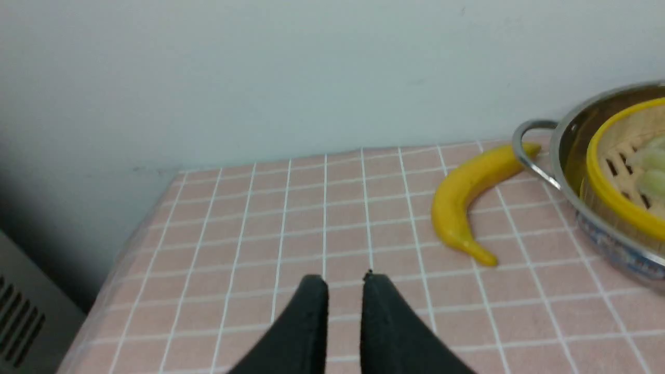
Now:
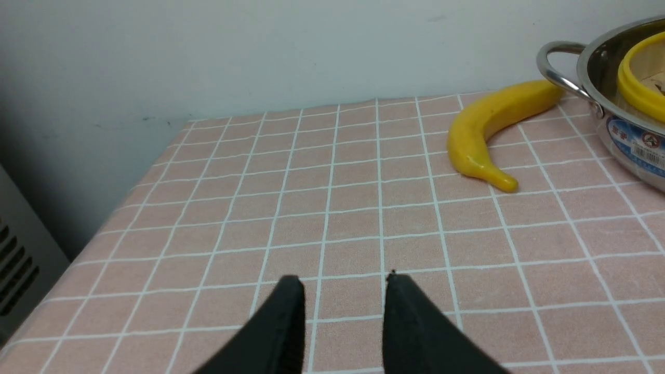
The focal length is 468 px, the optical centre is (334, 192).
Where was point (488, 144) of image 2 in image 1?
[469, 211]
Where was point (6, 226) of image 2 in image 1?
[10, 285]
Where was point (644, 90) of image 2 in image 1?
[608, 186]
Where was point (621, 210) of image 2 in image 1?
[589, 288]
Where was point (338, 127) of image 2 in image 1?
[327, 183]
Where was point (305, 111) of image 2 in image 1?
[293, 163]
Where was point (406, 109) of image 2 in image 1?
[390, 163]
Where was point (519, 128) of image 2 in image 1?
[497, 190]
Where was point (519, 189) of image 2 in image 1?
[499, 263]
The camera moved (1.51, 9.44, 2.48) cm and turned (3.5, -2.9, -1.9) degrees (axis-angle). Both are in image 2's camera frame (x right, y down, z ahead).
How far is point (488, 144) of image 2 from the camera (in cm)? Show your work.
Same point in image 1: (469, 211)
Lens distortion: small
Corrected for the turn = (469, 211) rotated by (-3.5, 2.9, 1.9) degrees = (495, 245)
Shift in y = 245 - 144 = 101 px
Pixels from centre = 245 - 192 = 53 px
Depth = (focal length * move down - pixels from centre * move ahead) / shift = (468 * 9.44 - 53 * 2.48) / 101 = (4417.92 - 131.44) / 101 = 4286.48 / 101 = 42.4 cm
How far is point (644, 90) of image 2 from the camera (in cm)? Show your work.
Same point in image 1: (608, 186)
Lens distortion: small
Corrected for the turn = (608, 186) rotated by (-3.5, 2.9, 1.9) degrees = (641, 225)
Shift in y = 225 - 90 = 135 px
Pixels from centre = 225 - 192 = 33 px
Depth = (focal length * move down - pixels from centre * move ahead) / shift = (468 * 9.44 - 33 * 2.48) / 135 = (4417.92 - 81.84) / 135 = 4336.08 / 135 = 32.1 cm
